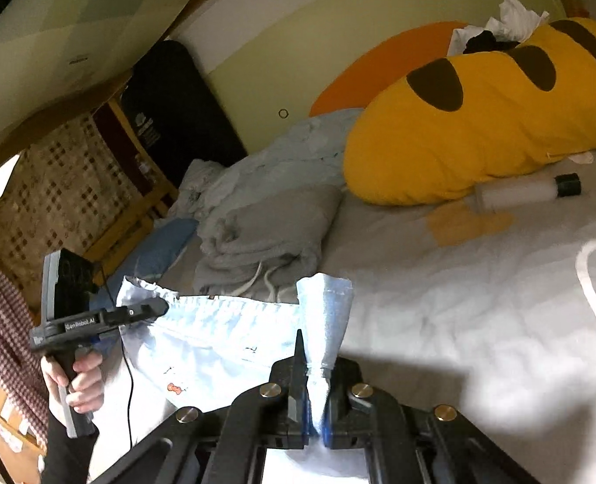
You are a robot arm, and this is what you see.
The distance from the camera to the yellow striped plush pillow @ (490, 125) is 11.0 in.
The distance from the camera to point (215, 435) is 2.3 in.
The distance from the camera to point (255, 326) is 8.5 in.
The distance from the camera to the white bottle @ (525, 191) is 10.9 in.
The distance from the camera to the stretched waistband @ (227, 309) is 9.4 in.
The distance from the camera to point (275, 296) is 16.6 in.
